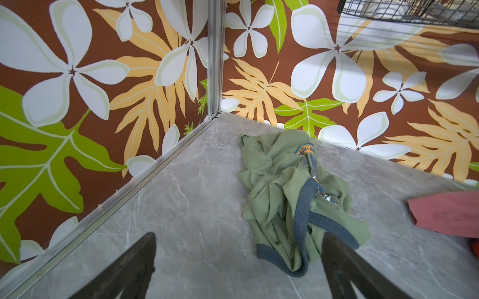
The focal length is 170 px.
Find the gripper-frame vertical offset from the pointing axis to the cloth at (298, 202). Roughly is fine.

down: 7 cm

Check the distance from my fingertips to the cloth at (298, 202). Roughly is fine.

15 cm

